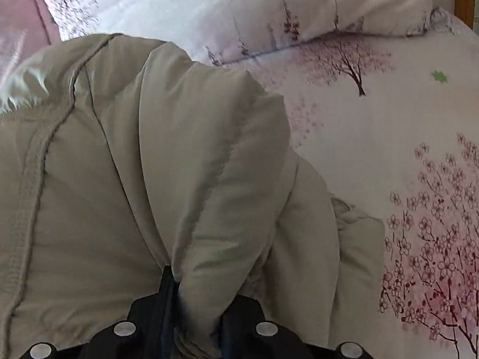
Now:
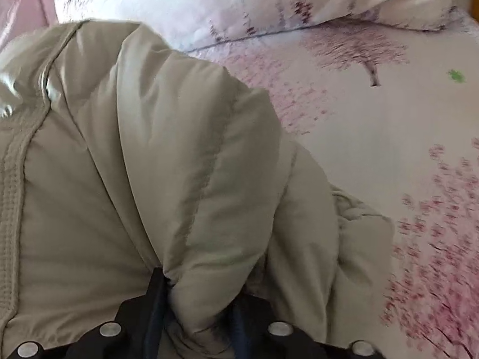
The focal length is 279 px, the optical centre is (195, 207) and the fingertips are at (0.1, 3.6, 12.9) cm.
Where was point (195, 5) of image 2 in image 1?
[191, 31]
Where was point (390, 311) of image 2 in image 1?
[384, 299]
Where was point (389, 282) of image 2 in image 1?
[382, 274]
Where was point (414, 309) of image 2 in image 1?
[407, 296]
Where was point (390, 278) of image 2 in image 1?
[383, 270]
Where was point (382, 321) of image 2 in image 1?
[377, 308]
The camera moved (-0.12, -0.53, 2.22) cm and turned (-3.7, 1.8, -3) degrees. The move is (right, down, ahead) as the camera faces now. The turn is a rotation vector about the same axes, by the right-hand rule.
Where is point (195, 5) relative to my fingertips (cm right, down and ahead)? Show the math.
Match in image 1: (191, 31)
Lens distortion: too large to triangulate
Estimated depth ≈ 22.6 cm
Right of the camera ≈ -0.1 cm
Down from the camera ≈ -20.3 cm
Offset = (right, down, depth) − fingertips = (-0.1, -20.3, 22.6) − (0.1, 3.6, 12.9) = (-0.2, -23.9, 9.7) cm
Between the fingers? no
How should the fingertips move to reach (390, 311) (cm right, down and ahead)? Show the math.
Match in image 1: (384, 299)
Lens distortion: too large to triangulate
Estimated depth ≈ 12.1 cm
Right of the camera ≈ 11.0 cm
Down from the camera ≈ 5.9 cm
Offset = (right, down, depth) − fingertips = (11.0, 5.9, 12.1) − (0.1, 3.6, 12.9) = (10.9, 2.3, -0.8) cm
Between the fingers? no
